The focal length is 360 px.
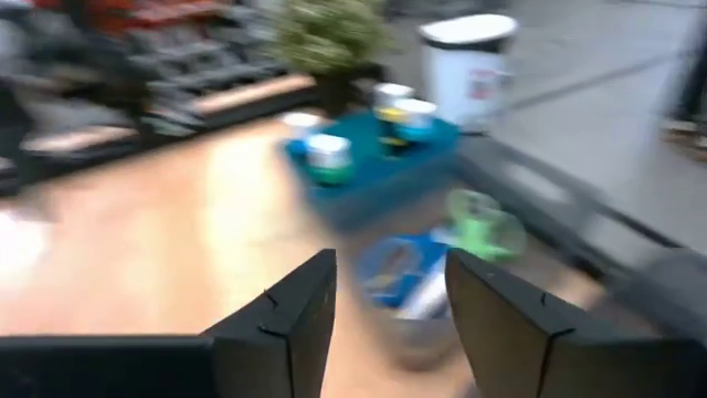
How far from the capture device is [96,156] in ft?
1.839

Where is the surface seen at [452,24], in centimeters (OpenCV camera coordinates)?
(54.0, -98.0, 197.8)

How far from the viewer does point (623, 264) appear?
0.910 ft

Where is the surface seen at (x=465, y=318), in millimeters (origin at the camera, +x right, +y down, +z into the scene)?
(28, 30, 91)

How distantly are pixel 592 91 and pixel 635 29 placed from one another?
5.383ft

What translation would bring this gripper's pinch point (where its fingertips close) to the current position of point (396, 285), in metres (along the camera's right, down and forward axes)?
(0.019, 0.043, 0.151)

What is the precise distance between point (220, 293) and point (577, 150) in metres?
2.098

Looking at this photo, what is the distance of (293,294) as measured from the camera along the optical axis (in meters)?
0.074

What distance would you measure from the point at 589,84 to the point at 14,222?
3.120 meters

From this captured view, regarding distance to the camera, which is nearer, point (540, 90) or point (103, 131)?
point (103, 131)

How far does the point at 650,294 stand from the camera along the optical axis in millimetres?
263

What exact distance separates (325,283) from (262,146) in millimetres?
513

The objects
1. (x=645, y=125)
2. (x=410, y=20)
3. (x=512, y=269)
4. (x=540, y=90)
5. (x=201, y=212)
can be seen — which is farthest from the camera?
(x=410, y=20)

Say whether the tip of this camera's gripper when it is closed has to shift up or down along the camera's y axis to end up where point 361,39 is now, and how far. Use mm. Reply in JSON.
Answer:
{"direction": "up", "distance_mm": 245}

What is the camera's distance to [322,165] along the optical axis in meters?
0.343

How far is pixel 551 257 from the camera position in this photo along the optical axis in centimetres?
32.5

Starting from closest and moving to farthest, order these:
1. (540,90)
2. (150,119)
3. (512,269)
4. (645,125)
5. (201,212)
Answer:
(512,269) → (201,212) → (150,119) → (645,125) → (540,90)

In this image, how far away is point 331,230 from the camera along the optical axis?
39.4cm

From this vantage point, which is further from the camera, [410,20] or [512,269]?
[410,20]

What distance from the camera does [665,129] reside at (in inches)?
77.02

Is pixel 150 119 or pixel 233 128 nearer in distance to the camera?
pixel 150 119

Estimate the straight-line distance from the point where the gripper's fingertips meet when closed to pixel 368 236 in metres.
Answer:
0.270

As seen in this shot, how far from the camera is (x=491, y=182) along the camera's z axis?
1.210 feet

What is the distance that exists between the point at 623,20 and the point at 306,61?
14.960 ft

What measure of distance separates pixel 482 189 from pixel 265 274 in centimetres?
24.3

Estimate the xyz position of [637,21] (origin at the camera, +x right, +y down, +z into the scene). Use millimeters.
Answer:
(2848, -1809, 3570)

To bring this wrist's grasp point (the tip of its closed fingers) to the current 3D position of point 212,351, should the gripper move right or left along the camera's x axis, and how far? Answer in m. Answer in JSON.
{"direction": "left", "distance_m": 0.025}
